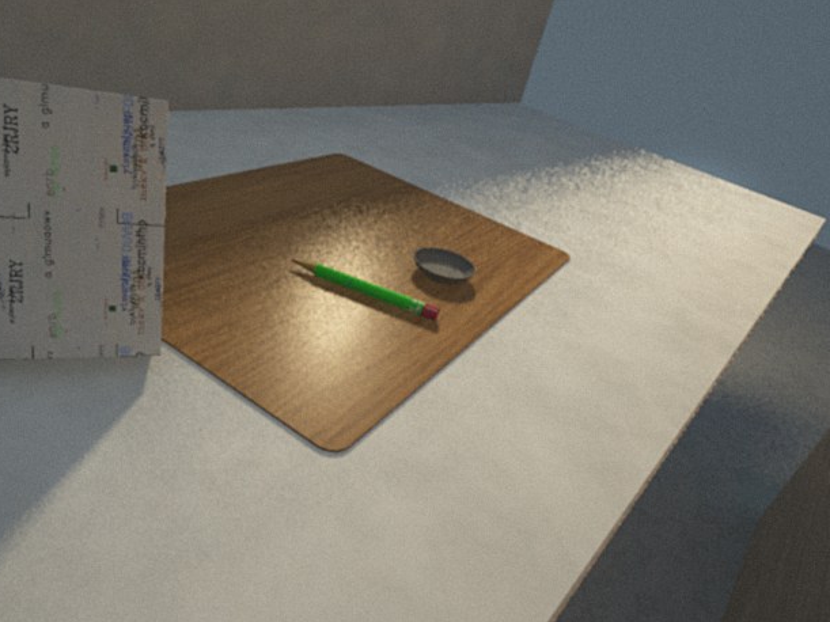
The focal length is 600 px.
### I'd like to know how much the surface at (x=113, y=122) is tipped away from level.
73 degrees

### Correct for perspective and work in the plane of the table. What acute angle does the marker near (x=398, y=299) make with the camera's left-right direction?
17 degrees

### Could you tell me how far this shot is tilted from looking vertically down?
60 degrees

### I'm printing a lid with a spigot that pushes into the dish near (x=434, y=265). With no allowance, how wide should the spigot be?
6.2 centimetres

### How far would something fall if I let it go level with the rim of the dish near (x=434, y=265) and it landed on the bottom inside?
1.1 centimetres

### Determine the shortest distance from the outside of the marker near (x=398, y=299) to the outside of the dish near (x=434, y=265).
5.5 centimetres

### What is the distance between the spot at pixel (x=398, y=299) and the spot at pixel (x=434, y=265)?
10.5 centimetres

